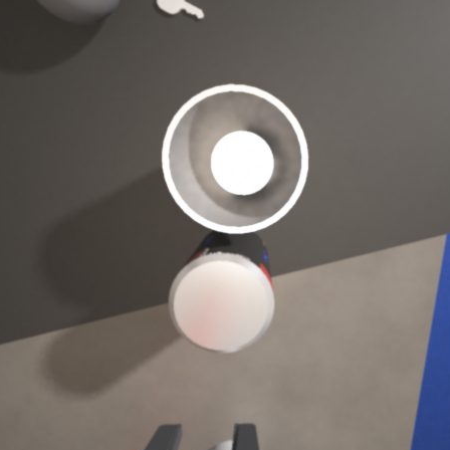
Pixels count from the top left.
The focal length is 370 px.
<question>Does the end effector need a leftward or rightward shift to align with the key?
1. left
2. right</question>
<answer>1. left</answer>
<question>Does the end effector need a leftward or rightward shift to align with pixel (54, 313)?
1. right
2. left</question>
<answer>2. left</answer>
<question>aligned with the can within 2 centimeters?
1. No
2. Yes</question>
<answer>2. Yes</answer>
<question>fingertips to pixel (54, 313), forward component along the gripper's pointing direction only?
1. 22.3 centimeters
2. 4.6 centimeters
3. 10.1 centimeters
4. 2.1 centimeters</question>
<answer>1. 22.3 centimeters</answer>
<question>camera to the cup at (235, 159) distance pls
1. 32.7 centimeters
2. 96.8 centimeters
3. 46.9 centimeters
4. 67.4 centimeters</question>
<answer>1. 32.7 centimeters</answer>
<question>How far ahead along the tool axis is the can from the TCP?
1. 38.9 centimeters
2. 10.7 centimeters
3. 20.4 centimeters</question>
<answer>2. 10.7 centimeters</answer>
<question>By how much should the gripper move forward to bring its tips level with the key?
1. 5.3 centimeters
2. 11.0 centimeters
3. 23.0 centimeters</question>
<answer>3. 23.0 centimeters</answer>
